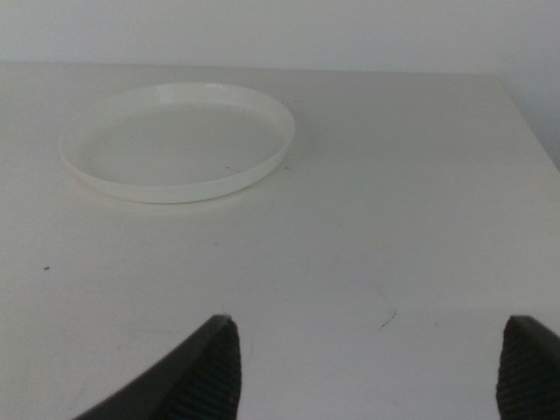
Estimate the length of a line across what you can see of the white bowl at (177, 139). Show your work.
True size: about 18.6 cm
Edge pixels: (59, 148), (291, 137)
Size in pixels = sqrt((291 - 59)^2 + (148 - 137)^2) = 232 px
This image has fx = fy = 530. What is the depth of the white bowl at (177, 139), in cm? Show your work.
Depth = focal length * true size / size in pixels = 530 * 18.6 / 232 = 42.5 cm
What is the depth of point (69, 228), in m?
0.367
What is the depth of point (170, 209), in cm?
38.8
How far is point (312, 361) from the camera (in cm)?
28.4
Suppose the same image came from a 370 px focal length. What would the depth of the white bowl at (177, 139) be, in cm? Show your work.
Depth = focal length * true size / size in pixels = 370 * 18.6 / 232 = 29.7 cm
